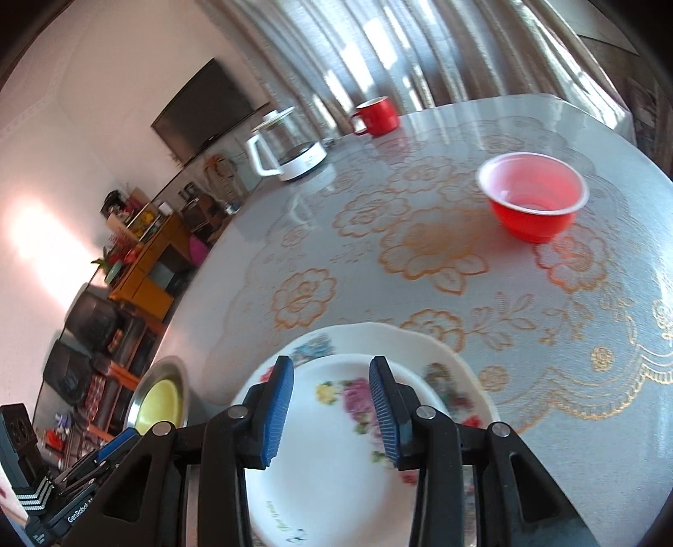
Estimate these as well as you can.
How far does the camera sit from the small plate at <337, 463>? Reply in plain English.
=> The small plate at <337, 463> has a depth from the camera of 14.8cm.
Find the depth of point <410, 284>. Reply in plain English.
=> The camera is separated from point <410, 284> by 23.0cm.
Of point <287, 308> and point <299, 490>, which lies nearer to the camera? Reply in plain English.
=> Of point <287, 308> and point <299, 490>, the lower depth value goes to point <299, 490>.
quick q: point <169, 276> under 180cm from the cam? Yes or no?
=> no
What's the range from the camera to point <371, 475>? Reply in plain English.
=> Measured from the camera, point <371, 475> is 13.3cm away.
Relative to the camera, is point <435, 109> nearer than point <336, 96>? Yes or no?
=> yes
